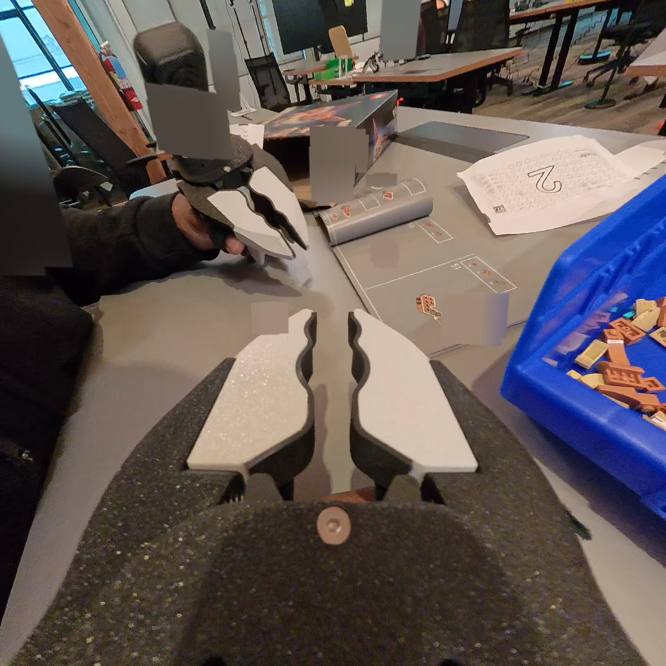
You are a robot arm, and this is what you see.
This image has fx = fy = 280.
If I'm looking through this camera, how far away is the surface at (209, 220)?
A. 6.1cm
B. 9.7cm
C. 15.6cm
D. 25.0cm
D
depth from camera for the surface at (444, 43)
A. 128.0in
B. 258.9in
A
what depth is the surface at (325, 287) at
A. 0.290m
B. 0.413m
A
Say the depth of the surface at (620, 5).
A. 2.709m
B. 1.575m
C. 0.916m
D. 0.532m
A
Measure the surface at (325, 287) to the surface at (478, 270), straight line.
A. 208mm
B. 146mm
B
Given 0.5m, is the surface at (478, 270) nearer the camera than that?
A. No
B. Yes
B
